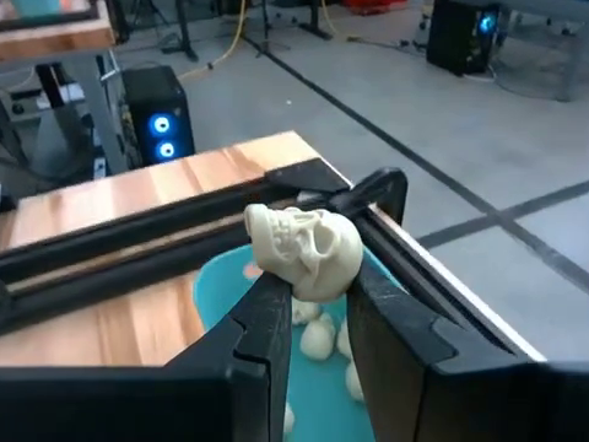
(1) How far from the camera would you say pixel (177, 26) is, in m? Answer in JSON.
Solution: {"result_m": 4.29}
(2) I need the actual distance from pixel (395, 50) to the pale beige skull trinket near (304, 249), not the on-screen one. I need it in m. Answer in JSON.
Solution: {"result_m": 3.93}
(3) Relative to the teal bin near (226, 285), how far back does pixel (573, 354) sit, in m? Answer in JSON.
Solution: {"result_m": 0.92}
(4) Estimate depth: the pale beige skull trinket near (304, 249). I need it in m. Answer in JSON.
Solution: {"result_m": 0.10}
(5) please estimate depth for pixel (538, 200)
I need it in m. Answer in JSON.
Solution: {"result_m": 1.75}
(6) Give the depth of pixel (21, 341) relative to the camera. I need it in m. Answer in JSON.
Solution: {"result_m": 0.27}
